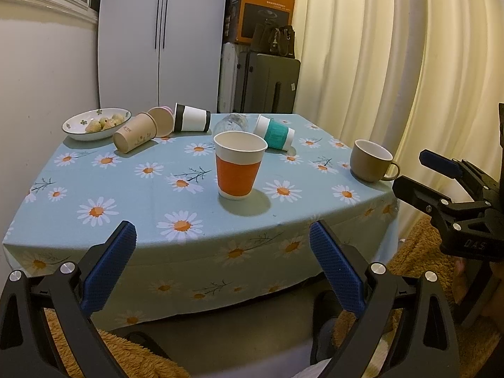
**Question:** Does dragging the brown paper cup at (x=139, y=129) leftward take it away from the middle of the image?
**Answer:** yes

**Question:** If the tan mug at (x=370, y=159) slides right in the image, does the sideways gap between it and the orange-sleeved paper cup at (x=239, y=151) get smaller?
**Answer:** no

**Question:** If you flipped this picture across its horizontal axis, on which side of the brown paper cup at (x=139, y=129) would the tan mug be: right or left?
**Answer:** right

